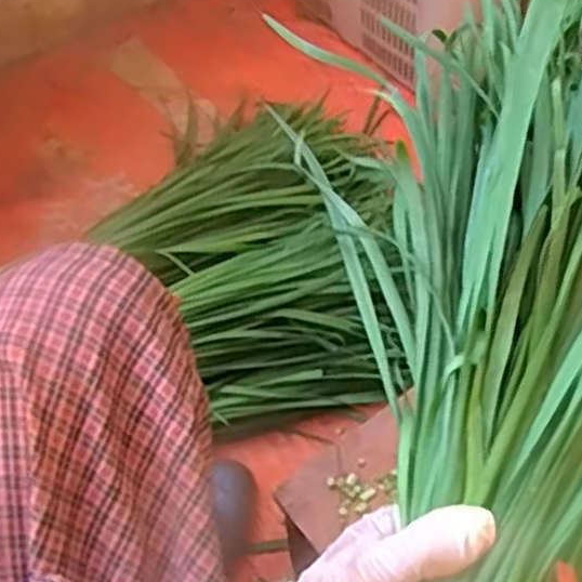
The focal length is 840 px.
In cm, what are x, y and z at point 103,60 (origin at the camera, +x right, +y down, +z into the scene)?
(-26.4, -32.8, 123.5)

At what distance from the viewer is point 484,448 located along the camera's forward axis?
36.6 cm

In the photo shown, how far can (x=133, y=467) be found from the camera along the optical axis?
517 millimetres

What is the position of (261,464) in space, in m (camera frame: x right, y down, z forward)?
(-0.032, 0.194, 0.942)

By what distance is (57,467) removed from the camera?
18.81 inches

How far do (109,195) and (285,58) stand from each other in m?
0.321

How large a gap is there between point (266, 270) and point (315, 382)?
0.438 feet

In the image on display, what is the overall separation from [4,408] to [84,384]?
44 mm

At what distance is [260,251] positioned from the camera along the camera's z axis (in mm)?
950

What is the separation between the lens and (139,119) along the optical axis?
120.0 centimetres

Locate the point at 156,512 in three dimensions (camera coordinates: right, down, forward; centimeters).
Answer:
(-8.1, 13.5, 51.8)

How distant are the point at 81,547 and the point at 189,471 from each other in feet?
0.241

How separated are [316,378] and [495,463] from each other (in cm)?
56.6

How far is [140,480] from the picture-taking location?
519 mm

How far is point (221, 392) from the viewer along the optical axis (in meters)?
0.907

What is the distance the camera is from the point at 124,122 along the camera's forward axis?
3.931ft

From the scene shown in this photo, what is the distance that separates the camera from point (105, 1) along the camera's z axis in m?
1.260
